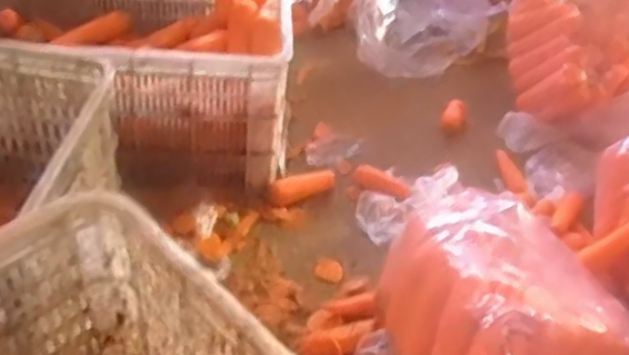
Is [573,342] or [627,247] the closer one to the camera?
[573,342]

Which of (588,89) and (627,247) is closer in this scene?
(627,247)

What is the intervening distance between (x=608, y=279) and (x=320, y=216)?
0.44 m

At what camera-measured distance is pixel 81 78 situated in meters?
0.94

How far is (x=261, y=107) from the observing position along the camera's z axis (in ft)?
3.43

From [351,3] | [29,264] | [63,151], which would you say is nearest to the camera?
[29,264]

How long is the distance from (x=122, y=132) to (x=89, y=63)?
0.17m

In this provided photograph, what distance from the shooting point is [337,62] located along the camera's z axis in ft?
4.58

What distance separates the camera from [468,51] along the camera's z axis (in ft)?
4.93

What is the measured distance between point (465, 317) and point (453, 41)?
860mm

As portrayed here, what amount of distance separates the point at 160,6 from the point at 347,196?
0.47 m

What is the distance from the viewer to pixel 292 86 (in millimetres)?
1368

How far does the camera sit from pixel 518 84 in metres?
1.32

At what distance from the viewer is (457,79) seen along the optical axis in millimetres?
1376

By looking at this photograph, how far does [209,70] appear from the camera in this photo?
0.99 meters

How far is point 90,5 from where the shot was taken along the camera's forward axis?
1.24 m

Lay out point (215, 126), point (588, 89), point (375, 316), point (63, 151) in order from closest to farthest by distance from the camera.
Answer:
point (63, 151) < point (375, 316) < point (215, 126) < point (588, 89)

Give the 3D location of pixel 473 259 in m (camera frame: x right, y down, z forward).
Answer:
(0.186, 0.096, 0.840)

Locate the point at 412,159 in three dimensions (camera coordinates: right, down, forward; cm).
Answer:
(17.5, -3.2, 127.2)

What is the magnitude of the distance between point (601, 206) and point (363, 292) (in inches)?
16.04

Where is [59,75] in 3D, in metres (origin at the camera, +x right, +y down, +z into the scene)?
(-0.317, -0.129, 0.934)

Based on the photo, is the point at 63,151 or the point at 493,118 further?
the point at 493,118

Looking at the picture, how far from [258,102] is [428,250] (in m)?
0.33
